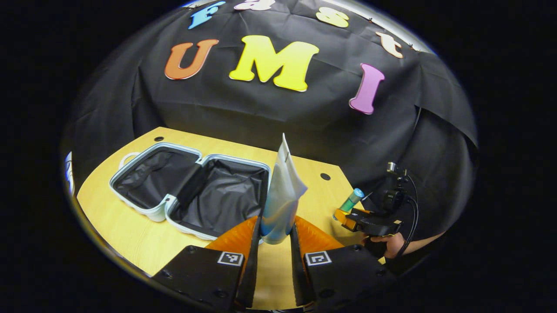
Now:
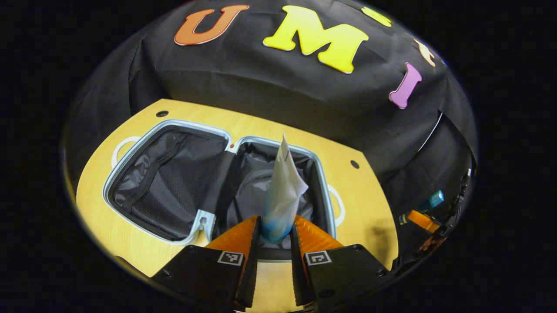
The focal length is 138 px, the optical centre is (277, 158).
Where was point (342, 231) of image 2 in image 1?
hidden
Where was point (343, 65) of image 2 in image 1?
[297, 85]
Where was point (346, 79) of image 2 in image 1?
[302, 97]
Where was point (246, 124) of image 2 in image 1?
[223, 147]
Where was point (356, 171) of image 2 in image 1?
[326, 182]
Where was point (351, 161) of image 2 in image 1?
[322, 173]
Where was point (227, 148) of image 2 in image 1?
[196, 161]
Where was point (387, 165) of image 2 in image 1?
[367, 175]
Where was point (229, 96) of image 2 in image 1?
[209, 125]
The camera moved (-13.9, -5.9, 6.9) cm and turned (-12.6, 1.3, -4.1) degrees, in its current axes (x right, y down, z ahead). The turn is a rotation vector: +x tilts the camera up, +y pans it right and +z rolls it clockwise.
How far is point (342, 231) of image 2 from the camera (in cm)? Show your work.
Match in image 1: hidden, so can't triangulate
Estimated depth ~ 27.8 cm
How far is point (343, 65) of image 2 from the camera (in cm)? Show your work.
Match in image 1: (297, 85)
Lens distortion: too large to triangulate
Estimated depth ~ 35.2 cm
